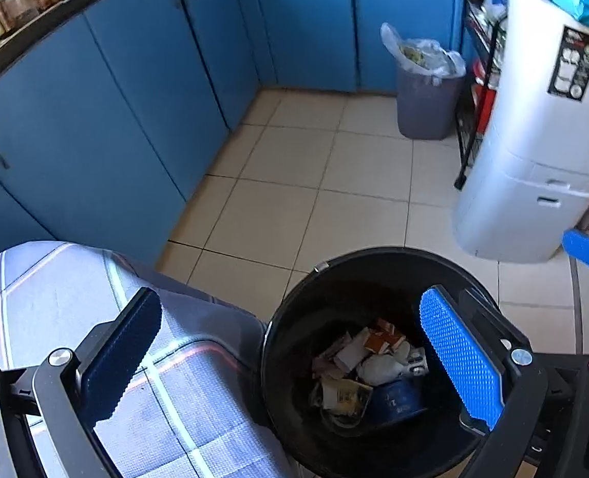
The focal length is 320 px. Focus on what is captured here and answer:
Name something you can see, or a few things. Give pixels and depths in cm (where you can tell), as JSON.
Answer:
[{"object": "round black bin", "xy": [291, 327]}, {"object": "checked cover", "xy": [50, 301], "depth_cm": 22.7}]

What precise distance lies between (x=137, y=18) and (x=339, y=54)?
802 mm

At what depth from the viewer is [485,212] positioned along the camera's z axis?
0.69 m

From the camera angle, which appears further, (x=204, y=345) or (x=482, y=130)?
(x=482, y=130)

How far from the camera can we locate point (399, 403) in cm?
36.5

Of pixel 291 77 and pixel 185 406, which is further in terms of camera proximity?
pixel 291 77

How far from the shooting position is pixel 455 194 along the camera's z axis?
944mm

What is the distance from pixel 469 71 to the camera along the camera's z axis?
89.5 cm

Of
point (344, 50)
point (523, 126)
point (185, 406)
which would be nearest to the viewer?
point (185, 406)

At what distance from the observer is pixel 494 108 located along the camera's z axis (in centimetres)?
57.2

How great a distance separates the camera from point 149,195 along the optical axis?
2.761ft

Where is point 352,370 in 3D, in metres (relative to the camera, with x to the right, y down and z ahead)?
(0.082, 0.189, 0.422)

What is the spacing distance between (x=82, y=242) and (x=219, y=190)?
55.3cm

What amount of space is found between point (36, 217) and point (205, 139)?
2.217 ft

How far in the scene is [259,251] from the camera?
0.94 meters

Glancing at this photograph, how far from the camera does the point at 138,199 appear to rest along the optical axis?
2.628ft

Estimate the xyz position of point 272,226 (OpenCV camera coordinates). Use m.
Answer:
(-0.069, -0.039, 0.986)

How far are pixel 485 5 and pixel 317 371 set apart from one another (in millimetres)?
994
